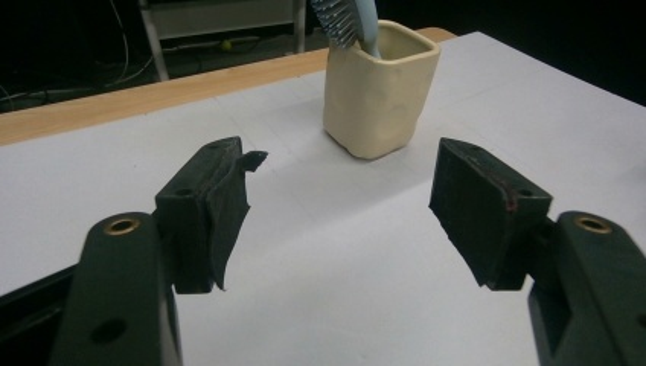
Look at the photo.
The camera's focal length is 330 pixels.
Query: Let me know the depth of the spot at (151, 238). Give it in centimeters. Round it. Don't use digits.
Result: Seven centimetres
Query: Find the difference in distance from the camera, the spot at (64, 212) versus the spot at (241, 345). Give it in centimeters. Round it. Don't use digits.
Result: Six centimetres
Query: In this picture, how far from the camera is the spot at (512, 343) in centimeters? Round it. Don't use digits.
Result: Twenty-two centimetres
Query: Find the distance between the spot at (485, 130) and the spot at (151, 238). Give it in centimeters. Round it. Don't use digits.
Result: Forty-one centimetres
Query: What's the depth of the spot at (244, 127) in this frame in centimeters? Round it. Don't use digits.
Result: Thirty-six centimetres
